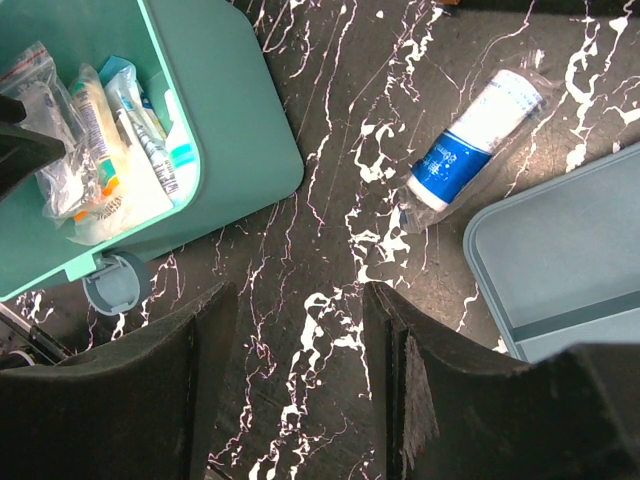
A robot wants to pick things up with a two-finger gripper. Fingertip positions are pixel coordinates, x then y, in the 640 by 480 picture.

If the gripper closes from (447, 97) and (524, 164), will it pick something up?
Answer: Yes

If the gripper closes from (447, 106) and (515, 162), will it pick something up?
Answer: Yes

